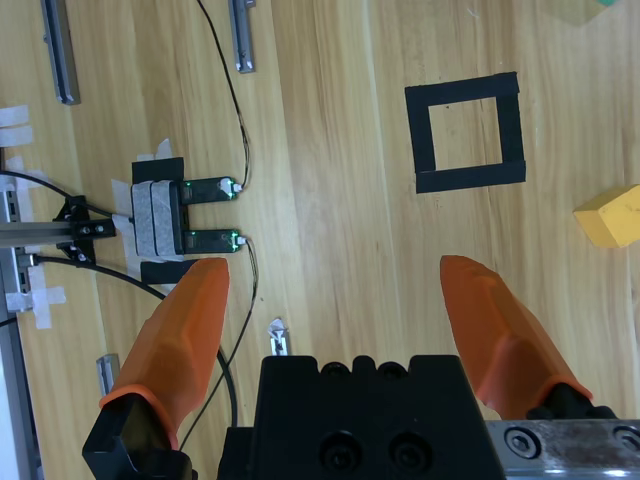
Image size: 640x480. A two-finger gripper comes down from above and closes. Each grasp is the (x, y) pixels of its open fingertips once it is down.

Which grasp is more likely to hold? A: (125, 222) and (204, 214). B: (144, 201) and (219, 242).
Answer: A

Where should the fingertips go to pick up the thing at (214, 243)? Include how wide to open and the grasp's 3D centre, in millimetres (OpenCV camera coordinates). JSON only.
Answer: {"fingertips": [[179, 266], [184, 177]], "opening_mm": 90, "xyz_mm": [-140, -26, 398]}

